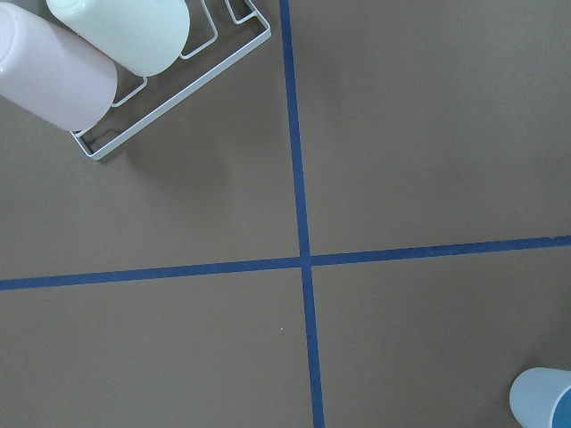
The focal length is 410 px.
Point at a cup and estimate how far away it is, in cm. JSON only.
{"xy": [54, 75], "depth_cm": 29.8}
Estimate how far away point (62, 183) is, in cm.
42.7
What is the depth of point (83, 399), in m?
0.40
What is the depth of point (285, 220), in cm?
41.0
